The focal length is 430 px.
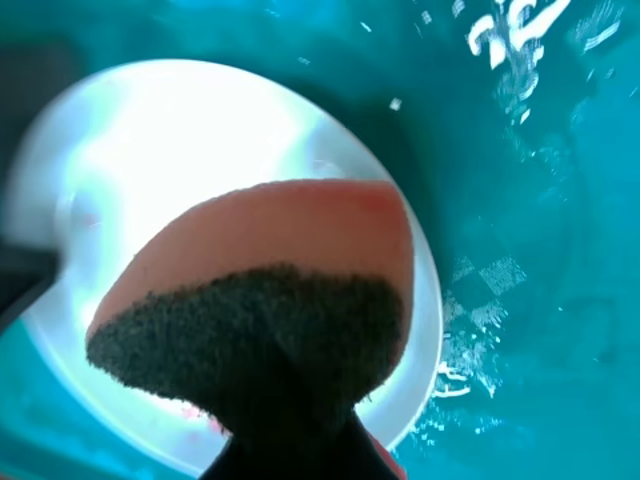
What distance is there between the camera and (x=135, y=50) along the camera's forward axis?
0.16 metres

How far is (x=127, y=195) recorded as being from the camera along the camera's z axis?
0.19m

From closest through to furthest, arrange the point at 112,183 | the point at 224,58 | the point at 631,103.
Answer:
1. the point at 631,103
2. the point at 224,58
3. the point at 112,183

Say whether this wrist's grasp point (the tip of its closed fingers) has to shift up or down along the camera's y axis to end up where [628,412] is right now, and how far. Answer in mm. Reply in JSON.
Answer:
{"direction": "down", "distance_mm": 31}

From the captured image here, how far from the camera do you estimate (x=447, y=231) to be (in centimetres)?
15.9

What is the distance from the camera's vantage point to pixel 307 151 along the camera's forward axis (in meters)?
0.16

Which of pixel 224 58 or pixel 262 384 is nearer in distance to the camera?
pixel 262 384

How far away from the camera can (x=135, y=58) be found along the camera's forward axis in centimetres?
16.3

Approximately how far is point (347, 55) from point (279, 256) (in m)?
0.10

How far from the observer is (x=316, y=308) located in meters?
0.07

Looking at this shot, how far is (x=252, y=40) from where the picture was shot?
150 mm

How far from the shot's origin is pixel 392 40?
14.1 centimetres

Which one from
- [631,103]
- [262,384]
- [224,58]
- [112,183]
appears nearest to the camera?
[262,384]

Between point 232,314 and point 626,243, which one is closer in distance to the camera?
point 232,314

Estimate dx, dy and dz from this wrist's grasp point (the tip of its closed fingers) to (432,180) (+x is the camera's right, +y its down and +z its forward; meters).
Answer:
(0.044, -0.055, 0.059)

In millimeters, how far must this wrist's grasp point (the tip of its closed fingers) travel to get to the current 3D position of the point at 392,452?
131

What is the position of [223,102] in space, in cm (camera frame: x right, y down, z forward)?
(-3.6, -5.2, 16.1)

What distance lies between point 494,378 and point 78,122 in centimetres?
20.2

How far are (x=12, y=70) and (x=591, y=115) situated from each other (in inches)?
8.72

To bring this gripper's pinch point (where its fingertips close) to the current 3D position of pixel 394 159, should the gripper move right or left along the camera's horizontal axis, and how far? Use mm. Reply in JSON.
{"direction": "right", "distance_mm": 31}

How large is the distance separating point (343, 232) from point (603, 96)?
0.11m

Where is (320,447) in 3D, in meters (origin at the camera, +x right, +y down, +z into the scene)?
(0.000, 0.029, 0.061)

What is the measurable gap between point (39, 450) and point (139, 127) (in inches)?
9.30

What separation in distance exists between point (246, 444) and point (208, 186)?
12.9 centimetres

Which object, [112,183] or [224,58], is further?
[112,183]

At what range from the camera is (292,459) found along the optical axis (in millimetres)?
62

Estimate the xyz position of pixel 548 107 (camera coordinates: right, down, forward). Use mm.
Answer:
(71, -41, 138)
